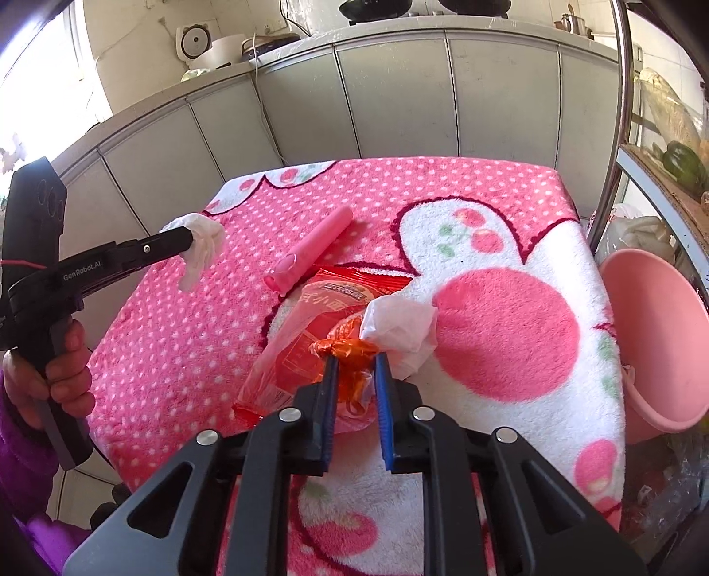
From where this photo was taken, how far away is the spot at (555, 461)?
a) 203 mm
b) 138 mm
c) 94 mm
c)
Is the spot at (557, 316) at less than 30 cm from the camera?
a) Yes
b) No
a)
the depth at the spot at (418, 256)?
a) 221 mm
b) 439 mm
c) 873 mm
a)
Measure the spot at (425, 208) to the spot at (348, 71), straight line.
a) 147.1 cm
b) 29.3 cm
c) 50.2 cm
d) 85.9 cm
d)
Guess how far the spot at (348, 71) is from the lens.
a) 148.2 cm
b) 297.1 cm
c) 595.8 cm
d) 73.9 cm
d)
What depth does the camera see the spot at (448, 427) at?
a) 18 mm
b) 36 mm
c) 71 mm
c)
